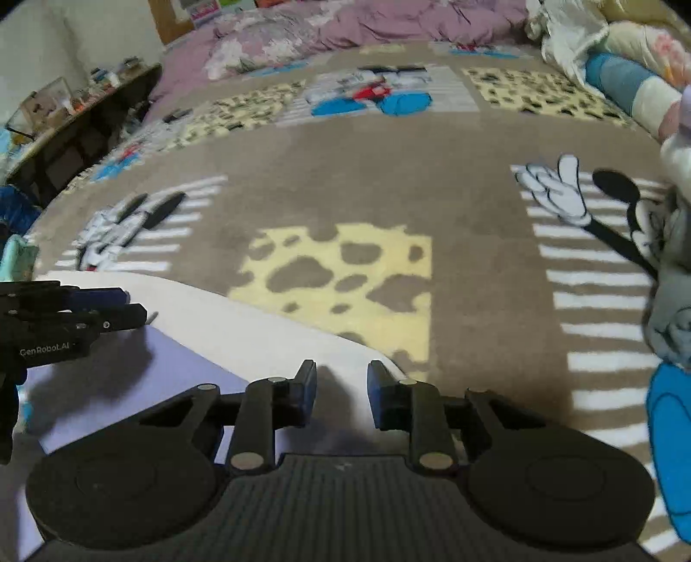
the spot at pixel (423,378) z-depth	16.0 cm.
the spot at pixel (280,511) depth from viewpoint	4.3 cm.
depth of the spot at pixel (367,135)	35.1 cm.
the spot at pixel (227,277) distance from viewpoint	23.7 cm.
range delta the spot at pixel (261,266) minus the spot at pixel (457,414)	15.3 cm.
Euclidean distance the spot at pixel (423,378) to the spot at pixel (280,511)	12.8 cm.
the spot at pixel (235,260) z-depth	24.9 cm.
